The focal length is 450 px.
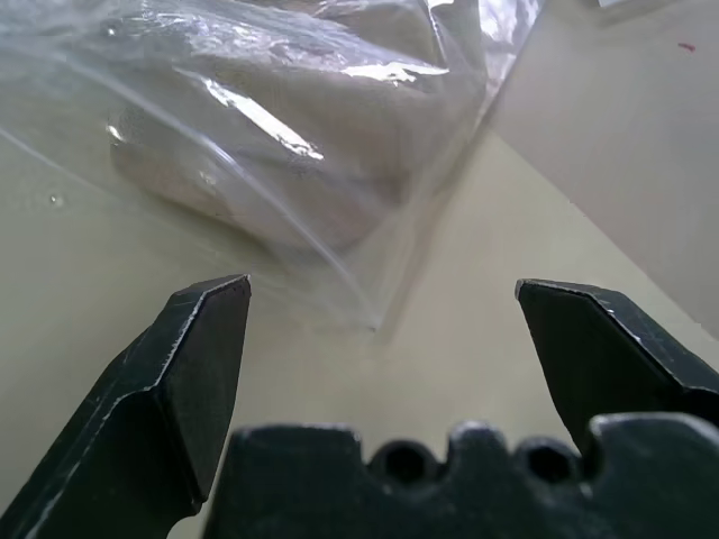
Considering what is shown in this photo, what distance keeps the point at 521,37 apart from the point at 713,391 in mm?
332

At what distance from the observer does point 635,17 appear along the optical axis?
0.362 m

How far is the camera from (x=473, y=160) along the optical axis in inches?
9.97

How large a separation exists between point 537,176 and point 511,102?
6.0 centimetres

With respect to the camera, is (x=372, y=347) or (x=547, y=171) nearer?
(x=372, y=347)

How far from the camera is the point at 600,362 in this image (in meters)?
0.071

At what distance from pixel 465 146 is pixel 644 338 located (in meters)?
0.210

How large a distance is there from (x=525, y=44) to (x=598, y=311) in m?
0.313

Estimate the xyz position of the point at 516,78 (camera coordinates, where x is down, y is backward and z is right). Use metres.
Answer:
(-0.130, -0.301, 0.112)

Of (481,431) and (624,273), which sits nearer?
(481,431)

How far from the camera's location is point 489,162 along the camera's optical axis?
0.847 feet

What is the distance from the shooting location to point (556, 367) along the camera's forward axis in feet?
0.281

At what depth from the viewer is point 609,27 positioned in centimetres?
35.0

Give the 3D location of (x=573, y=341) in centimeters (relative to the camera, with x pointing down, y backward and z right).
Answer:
(1.3, -7.9, 3.9)

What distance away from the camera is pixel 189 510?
6.7 centimetres

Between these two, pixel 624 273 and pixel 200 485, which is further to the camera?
pixel 624 273

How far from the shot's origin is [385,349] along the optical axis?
15.2 cm

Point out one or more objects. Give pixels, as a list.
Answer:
- cap (337, 145)
